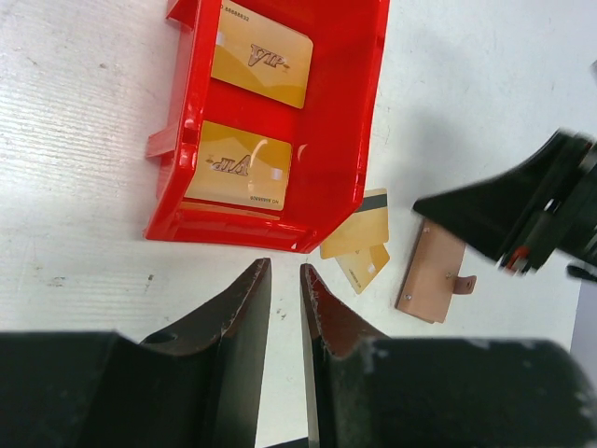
> right or left: where does the brown holder at (432, 282) have to go to get to the gold credit card at (262, 56)?
left
> To get the red bin at (328, 131) over to the brown holder at (432, 282), would it have to move closer to the camera or farther from the camera?
farther
> which way does the red bin at (328, 131) need to move to get to the brown holder at (432, 282)? left or right?
right
> As seen in the frame, should the gold credit card at (262, 56) be carried up or down to reach the red bin at (328, 131)?
down
> Look at the brown holder at (432, 282). Is the gold credit card at (262, 56) closer to the camera than that, or farther?
closer
> To be placed on the gold credit card at (262, 56), does the brown holder at (432, 282) have to go down or up in the frame?
up
